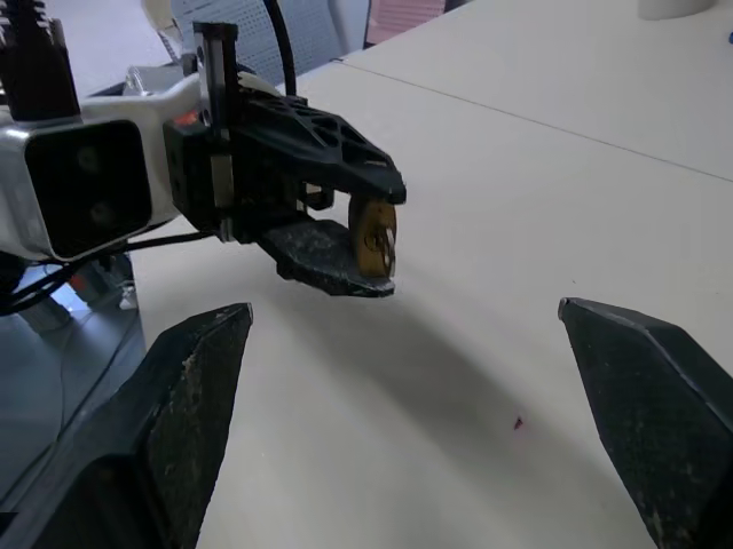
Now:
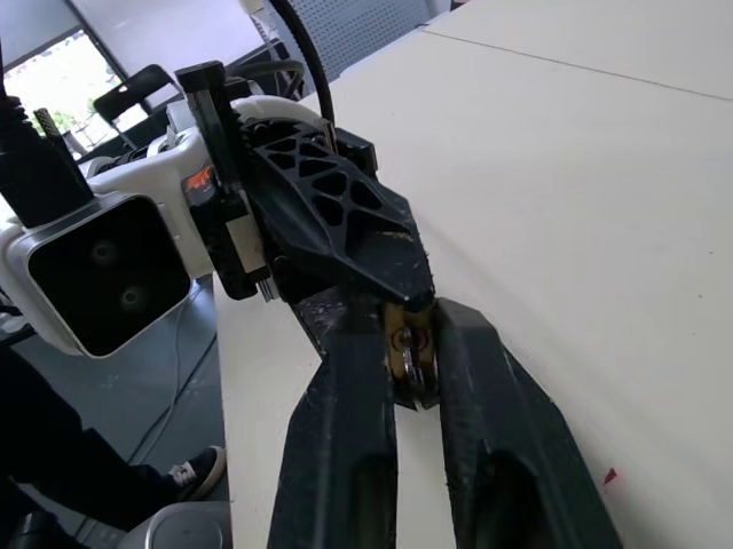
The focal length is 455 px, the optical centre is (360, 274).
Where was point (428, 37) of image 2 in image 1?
[348, 69]
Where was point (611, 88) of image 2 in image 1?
[506, 122]
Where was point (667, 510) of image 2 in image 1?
[562, 440]
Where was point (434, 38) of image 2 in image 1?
[352, 71]
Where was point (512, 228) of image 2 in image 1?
[430, 230]
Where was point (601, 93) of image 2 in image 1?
[499, 125]
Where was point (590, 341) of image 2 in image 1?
[498, 318]
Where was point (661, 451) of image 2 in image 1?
[557, 396]
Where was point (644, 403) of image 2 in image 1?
[542, 362]
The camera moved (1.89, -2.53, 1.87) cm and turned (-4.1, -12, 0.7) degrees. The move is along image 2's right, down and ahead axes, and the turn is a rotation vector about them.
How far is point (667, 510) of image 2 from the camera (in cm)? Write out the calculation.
Same point in image 1: (562, 440)
Lens distortion: small
Without the rotation = (562, 440) rotated by (4.1, 12, -0.7) degrees = (685, 419)
Disparity in y = 419 - 510 = -91 px
Pixels from centre = 419 - 274 = 145 px
Depth = (focal length * move down - pixels from centre * move ahead) / disparity = (455 * (-2.53) - 145 * 1.87) / (-91) = (-1151.15 - 271.15) / (-91) = -1422.3 / (-91) = 15.6 cm
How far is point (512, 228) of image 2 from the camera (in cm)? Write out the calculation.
Same point in image 1: (430, 230)
Lens distortion: small
Without the rotation = (430, 230) rotated by (4.1, 12, -0.7) degrees = (533, 192)
Disparity in y = 192 - 228 = -36 px
Pixels from centre = 192 - 274 = -82 px
Depth = (focal length * move down - pixels from centre * move ahead) / disparity = (455 * (-2.53) - (-82) * 1.87) / (-36) = (-1151.15 - (-153.34)) / (-36) = -997.81 / (-36) = 27.7 cm
